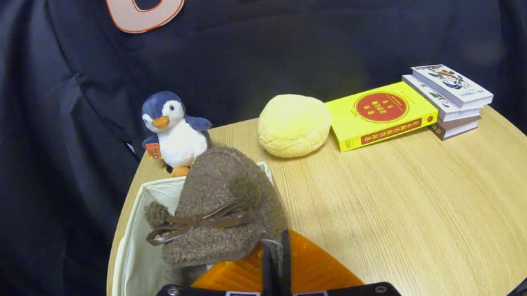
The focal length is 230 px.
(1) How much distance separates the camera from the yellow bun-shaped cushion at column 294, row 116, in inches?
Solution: 17.4 in
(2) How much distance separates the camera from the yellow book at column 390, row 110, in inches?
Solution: 19.5 in
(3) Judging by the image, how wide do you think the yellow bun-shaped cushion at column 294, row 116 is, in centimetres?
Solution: 14.8 cm
